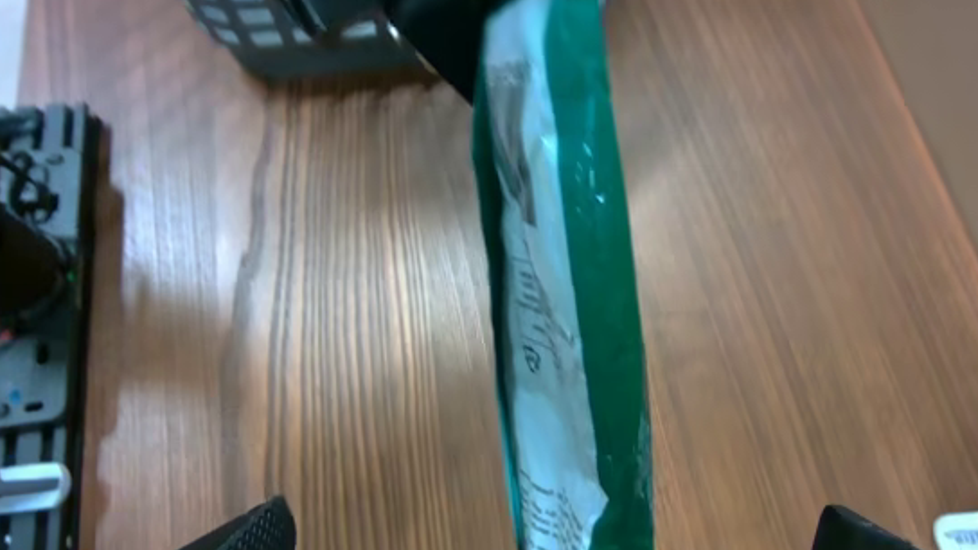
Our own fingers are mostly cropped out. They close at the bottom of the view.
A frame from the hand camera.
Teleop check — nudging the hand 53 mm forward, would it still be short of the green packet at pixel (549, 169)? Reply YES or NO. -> NO.
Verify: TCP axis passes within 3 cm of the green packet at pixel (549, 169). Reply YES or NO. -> NO.
